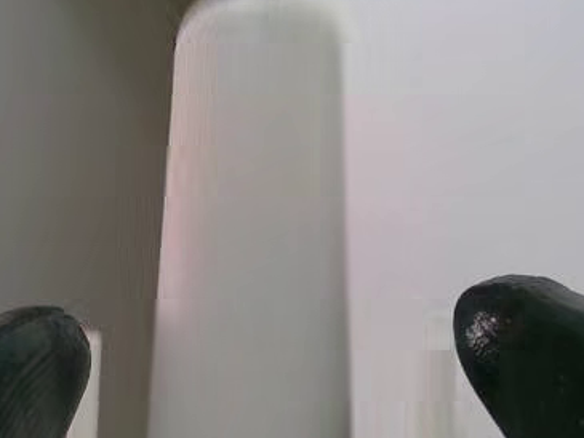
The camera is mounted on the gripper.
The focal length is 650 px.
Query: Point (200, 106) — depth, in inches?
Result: 4.1
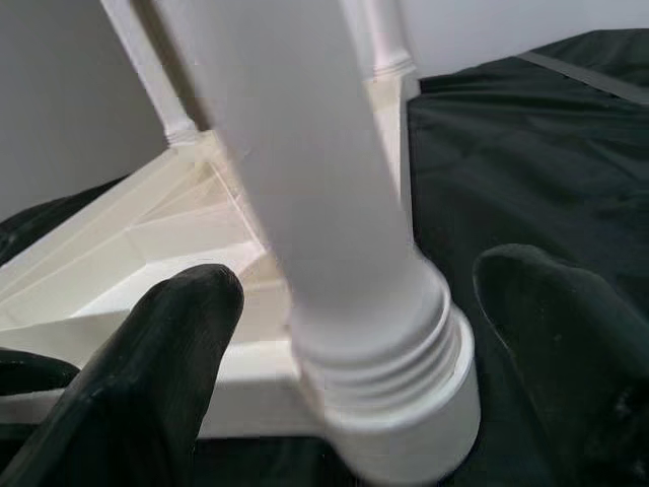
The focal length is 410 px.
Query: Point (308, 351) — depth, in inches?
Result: 4.5
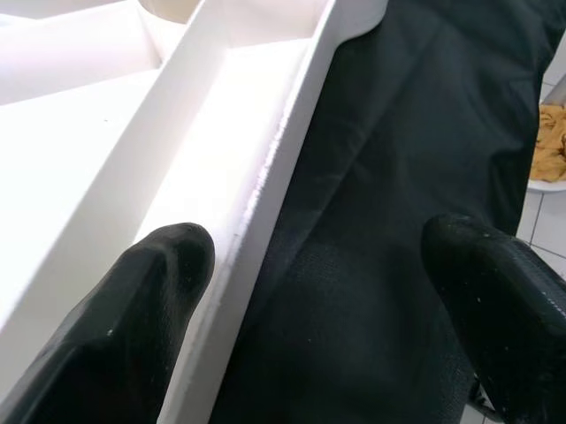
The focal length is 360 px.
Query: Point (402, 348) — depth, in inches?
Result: 4.4
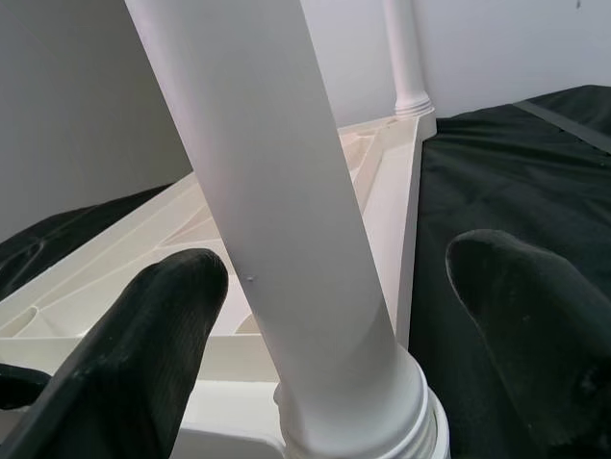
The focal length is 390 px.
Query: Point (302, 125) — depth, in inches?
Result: 3.4
